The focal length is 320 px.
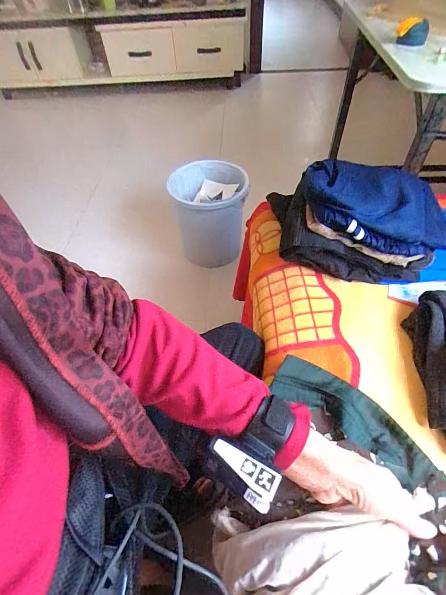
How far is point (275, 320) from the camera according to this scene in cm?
56.2

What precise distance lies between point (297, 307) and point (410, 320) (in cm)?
18.0

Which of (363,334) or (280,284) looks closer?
(363,334)

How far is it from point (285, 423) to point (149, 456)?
13.4 cm

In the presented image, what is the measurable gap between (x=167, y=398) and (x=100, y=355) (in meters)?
0.083

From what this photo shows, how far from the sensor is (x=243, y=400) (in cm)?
30.5

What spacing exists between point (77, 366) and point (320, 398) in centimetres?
32.2

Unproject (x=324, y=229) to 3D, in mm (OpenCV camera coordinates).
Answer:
(177, -118, 564)

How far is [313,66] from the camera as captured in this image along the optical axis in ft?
7.740

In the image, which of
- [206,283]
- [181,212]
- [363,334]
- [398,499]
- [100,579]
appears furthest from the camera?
[206,283]

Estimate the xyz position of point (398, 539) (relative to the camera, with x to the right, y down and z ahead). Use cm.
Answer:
(17.4, 24.1, 32.1)

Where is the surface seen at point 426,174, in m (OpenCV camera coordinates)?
(0.879, -0.531, 1.394)

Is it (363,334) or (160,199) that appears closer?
(363,334)

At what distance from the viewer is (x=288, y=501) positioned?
1.204 ft

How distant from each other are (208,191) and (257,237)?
51.9cm

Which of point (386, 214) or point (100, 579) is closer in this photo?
point (100, 579)

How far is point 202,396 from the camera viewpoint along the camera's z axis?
0.310 metres

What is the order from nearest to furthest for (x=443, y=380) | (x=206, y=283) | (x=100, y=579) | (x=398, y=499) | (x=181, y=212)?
1. (x=100, y=579)
2. (x=398, y=499)
3. (x=443, y=380)
4. (x=181, y=212)
5. (x=206, y=283)

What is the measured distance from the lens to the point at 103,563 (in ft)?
0.933

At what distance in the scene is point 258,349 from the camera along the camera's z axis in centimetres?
55.6

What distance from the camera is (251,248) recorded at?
0.738 meters

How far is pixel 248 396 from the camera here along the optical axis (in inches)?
12.08

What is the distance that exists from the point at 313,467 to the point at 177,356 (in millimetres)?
165
